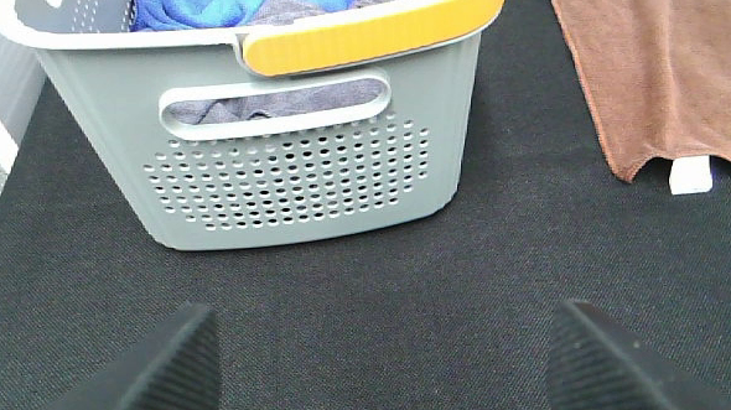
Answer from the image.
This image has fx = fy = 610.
In this wrist-cam shot, is the blue cloth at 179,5 on the left or the right side of the fingers?
Left
From the camera, how far is the darker grey fabric at 385,352? Write numbers in words.
Thirty-eight centimetres
what is distance of the blue cloth to the camera
Write numbers in words.
Forty-nine centimetres
To center the gripper's aim on the darker grey fabric at 385,352, which vertical direction in the camera picture?
Down
